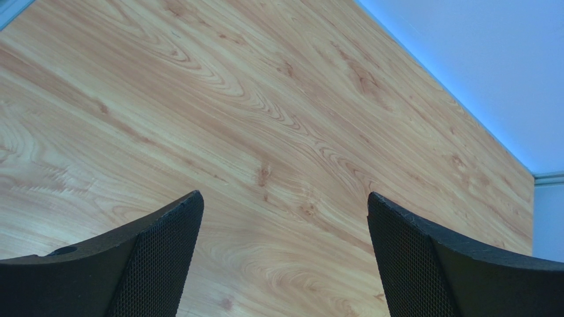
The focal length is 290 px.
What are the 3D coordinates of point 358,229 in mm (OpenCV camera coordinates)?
(120, 113, 473)

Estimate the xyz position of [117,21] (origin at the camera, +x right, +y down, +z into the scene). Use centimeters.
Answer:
(-20.5, -17.0, 34.4)

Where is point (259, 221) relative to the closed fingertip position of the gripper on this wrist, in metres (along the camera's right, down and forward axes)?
(-0.035, 0.063, 0.241)

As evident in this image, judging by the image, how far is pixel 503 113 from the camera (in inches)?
27.71

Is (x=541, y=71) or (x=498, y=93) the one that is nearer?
(x=541, y=71)

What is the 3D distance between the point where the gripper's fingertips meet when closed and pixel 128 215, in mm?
243

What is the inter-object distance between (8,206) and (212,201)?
0.194m

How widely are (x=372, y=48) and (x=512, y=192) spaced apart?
561 millimetres

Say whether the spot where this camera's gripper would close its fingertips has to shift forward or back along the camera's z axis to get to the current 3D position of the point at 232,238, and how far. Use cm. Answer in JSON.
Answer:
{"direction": "forward", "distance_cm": 21.8}

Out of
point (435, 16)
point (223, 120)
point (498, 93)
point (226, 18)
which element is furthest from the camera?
point (498, 93)

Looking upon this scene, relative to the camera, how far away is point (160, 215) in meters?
0.107

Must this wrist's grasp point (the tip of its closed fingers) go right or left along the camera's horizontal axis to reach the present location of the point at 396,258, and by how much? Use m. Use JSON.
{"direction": "right", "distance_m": 0.043}

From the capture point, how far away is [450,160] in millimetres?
641

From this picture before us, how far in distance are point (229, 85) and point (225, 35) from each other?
0.078m

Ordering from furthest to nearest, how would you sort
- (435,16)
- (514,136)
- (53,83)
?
(514,136) > (435,16) > (53,83)

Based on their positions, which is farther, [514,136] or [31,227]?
[514,136]

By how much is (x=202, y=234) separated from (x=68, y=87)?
221mm

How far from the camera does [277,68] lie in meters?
0.449

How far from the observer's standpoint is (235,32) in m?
0.424

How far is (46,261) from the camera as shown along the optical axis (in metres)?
0.059

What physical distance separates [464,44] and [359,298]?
0.548 meters

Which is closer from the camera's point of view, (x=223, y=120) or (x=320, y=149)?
(x=223, y=120)

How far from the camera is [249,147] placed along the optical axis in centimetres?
40.2

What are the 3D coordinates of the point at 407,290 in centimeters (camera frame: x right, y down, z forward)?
(4.3, 4.5, 9.9)

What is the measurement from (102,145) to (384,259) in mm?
317

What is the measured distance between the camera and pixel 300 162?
1.444 ft

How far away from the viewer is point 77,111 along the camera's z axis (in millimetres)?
308
